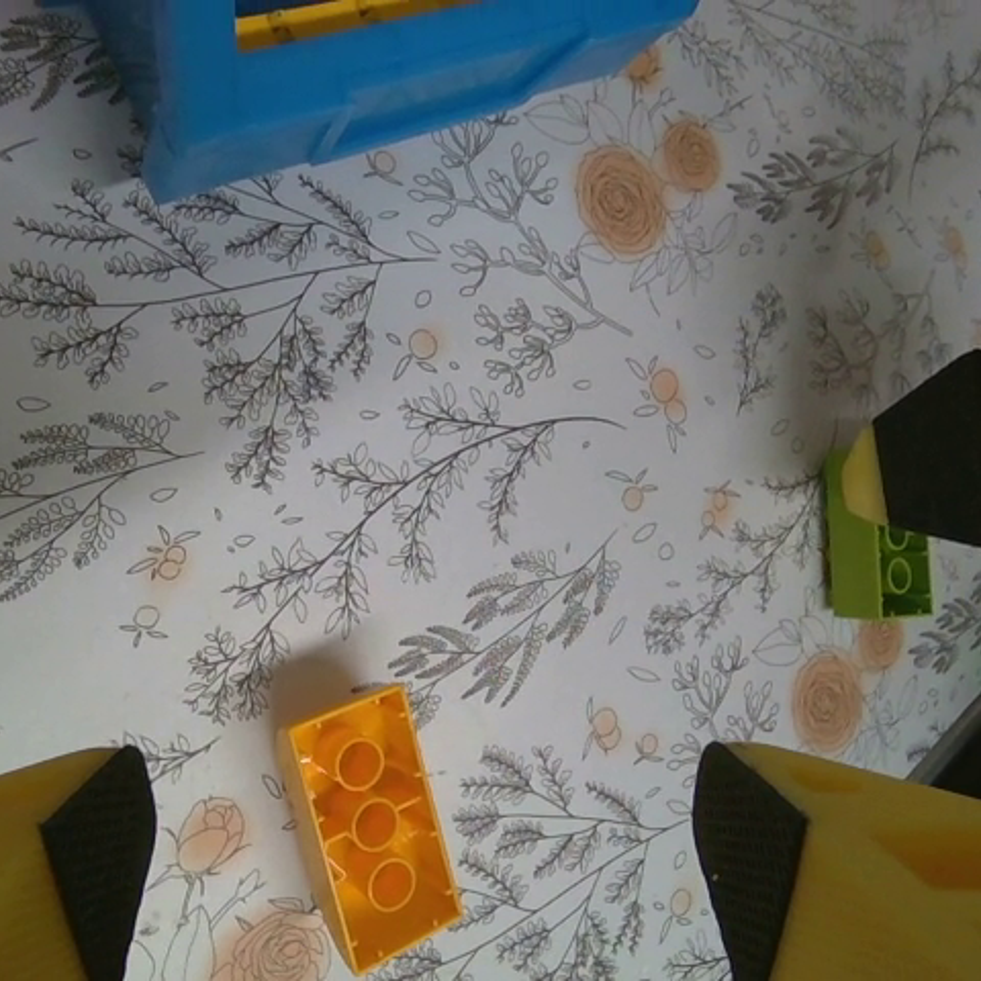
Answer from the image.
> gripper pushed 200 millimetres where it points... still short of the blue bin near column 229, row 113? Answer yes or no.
no
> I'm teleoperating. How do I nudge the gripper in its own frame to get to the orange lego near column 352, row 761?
left by 16 millimetres, down by 75 millimetres, forward by 79 millimetres
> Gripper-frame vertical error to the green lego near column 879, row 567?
down by 80 millimetres
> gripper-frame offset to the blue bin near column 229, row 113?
left by 37 millimetres, up by 71 millimetres, forward by 102 millimetres
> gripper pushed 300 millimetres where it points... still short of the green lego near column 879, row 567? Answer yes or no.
no
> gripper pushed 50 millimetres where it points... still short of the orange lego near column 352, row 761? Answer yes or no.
yes
